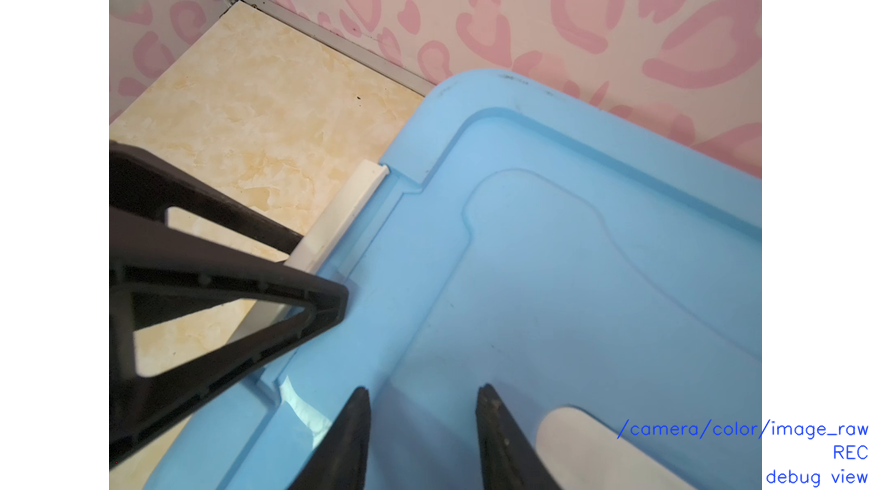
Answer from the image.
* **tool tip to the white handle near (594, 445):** 2.3 inches.
